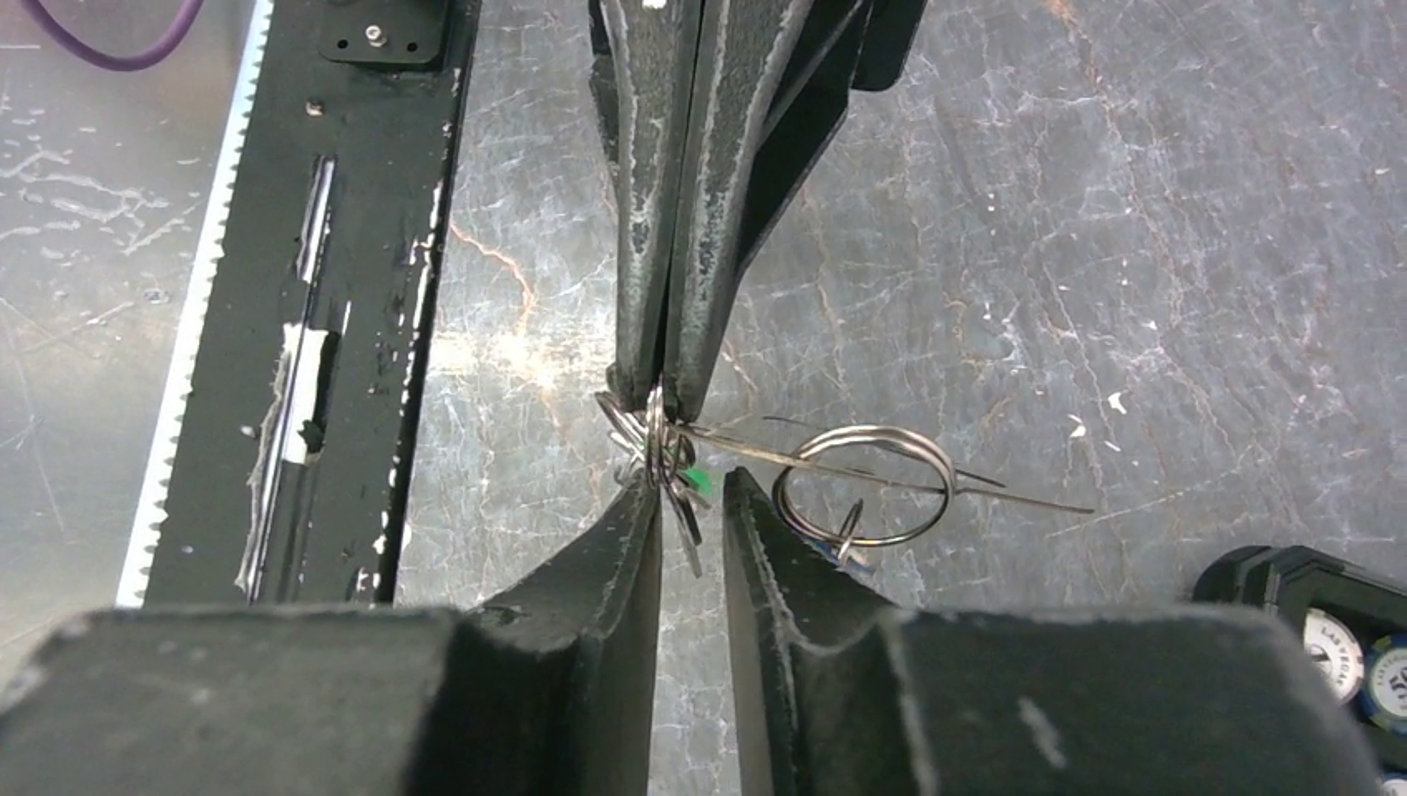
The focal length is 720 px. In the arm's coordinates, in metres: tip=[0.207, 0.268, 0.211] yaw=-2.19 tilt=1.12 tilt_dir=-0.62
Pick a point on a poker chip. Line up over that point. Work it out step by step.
Poker chip: at (1331, 645)
Spot straight below the gripper: (692, 480)
Gap right in the picture: about 0.261 m
Gap up in the picture: about -0.049 m
Picture right, in the arm's axes = (cos(yaw), sin(yaw)) = (cos(-2.19), sin(-2.19)) = (-0.580, -0.814)
Picture up, in the arm's axes = (-sin(yaw), cos(yaw)) = (0.814, -0.580)
Move = gap right * picture right + gap up * picture up = 0.261 * (-0.580, -0.814) + (-0.049) * (0.814, -0.580) = (-0.191, -0.184) m
Target = tip + move = (0.207, 0.268) + (-0.191, -0.184) = (0.016, 0.084) m
Length of the move = sqrt((-0.191)^2 + (-0.184)^2) = 0.265 m
Lined up to begin with (within 0.02 m)? 0.265 >= 0.02, so no
